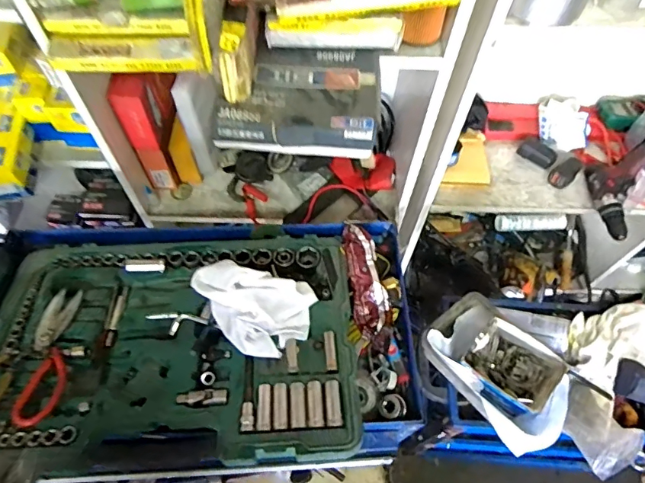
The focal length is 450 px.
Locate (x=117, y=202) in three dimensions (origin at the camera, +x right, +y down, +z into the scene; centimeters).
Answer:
(-52.4, -10.0, 115.8)

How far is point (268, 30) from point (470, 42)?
0.31 metres

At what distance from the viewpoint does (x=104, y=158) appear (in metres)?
0.96

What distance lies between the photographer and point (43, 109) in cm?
90.0

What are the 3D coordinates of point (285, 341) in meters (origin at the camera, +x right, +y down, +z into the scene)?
(-0.058, 0.157, 0.710)

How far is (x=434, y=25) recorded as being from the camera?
69.1 cm

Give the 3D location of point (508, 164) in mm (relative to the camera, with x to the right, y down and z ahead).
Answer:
(479, -197, 1167)

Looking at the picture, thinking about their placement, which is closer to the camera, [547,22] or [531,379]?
[547,22]

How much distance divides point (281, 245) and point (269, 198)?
0.29 m

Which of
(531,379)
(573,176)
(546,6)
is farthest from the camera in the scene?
(573,176)

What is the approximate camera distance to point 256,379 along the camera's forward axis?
2.212 ft

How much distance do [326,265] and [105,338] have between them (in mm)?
386

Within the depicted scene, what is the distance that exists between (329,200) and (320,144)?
0.56 m

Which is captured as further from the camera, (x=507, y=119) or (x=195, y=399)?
(x=507, y=119)

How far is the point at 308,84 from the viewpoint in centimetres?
63.1

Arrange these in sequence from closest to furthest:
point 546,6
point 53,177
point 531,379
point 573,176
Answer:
point 546,6
point 531,379
point 573,176
point 53,177

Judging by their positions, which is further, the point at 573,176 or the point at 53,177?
the point at 53,177

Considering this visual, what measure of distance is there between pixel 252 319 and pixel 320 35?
0.43 metres

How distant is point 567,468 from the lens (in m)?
1.33

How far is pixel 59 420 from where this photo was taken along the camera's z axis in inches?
25.14

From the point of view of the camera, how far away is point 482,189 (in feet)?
3.60

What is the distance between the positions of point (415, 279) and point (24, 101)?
1126 millimetres

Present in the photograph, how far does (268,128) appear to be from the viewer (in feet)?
1.95
